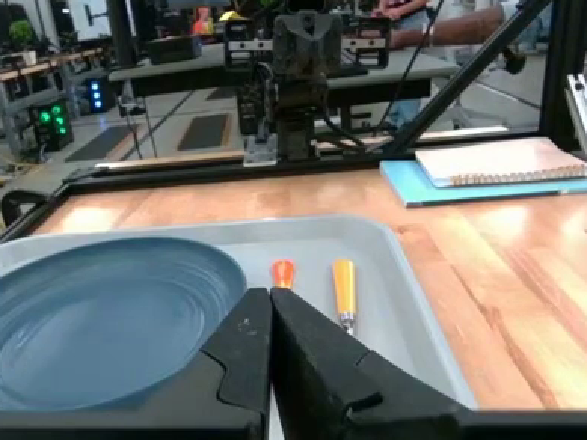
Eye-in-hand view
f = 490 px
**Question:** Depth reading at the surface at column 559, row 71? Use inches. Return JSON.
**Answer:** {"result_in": 28.1}

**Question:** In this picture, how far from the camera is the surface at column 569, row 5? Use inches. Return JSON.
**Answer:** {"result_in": 26.6}

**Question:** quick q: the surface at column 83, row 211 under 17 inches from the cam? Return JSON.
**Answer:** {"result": false}

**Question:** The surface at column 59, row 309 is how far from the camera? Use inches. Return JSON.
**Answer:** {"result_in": 16.7}

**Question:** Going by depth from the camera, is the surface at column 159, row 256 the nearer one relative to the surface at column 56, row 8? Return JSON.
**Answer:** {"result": true}

